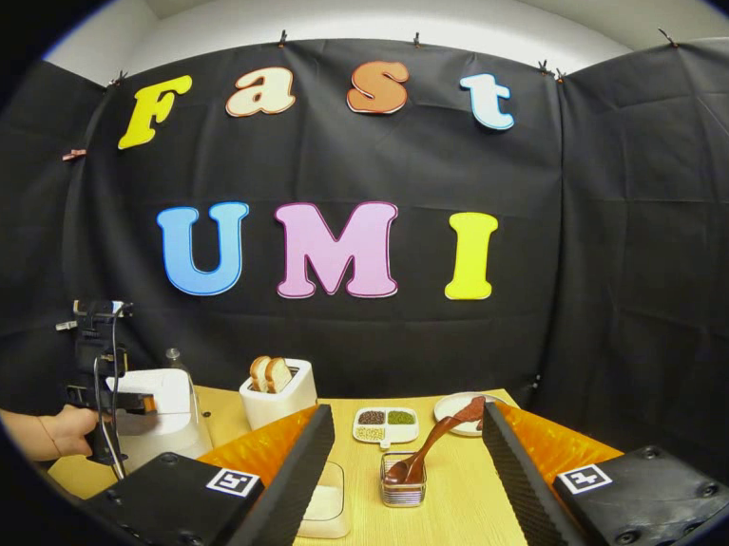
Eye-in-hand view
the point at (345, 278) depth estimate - 89.9 centimetres.
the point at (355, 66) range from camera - 82.4 centimetres.
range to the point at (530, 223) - 89.6 centimetres.
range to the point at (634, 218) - 61.9 centimetres.
